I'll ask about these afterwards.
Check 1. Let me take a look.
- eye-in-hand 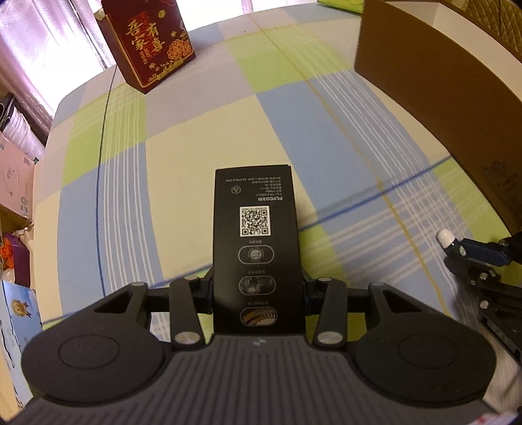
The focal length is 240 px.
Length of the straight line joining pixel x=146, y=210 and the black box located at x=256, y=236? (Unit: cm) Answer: The distance is about 14.8 centimetres.
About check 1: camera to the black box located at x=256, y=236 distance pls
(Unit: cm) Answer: It's about 12.3 centimetres away.
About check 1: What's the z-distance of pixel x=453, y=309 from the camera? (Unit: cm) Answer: Somewhere near 15.2 centimetres.
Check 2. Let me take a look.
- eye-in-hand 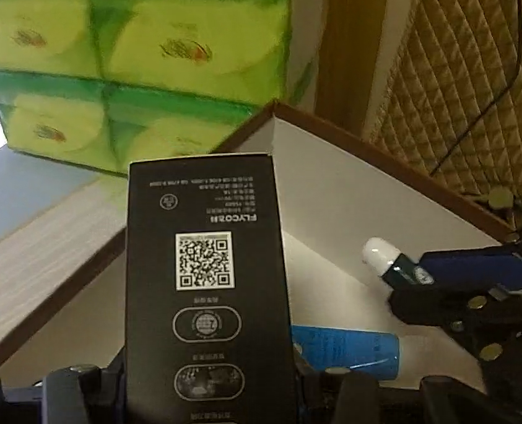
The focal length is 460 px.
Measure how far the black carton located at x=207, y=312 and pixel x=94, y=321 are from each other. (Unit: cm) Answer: That's roughly 11.7 centimetres.
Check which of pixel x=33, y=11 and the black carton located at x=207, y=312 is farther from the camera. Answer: Pixel x=33, y=11 is more distant.
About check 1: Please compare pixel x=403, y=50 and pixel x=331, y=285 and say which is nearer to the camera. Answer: Pixel x=331, y=285.
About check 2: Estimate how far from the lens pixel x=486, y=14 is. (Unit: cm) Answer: It's 54.3 centimetres away.
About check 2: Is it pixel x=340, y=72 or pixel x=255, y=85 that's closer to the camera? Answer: It's pixel x=255, y=85.
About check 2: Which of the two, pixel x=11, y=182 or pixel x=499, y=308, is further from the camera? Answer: That would be pixel x=11, y=182.
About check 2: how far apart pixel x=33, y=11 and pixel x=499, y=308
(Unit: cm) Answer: I get 33.0 centimetres.
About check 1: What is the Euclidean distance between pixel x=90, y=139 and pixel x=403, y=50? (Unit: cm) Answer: Straight line: 41.4 centimetres.
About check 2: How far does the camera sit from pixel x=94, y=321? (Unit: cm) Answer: Maybe 20.9 centimetres.
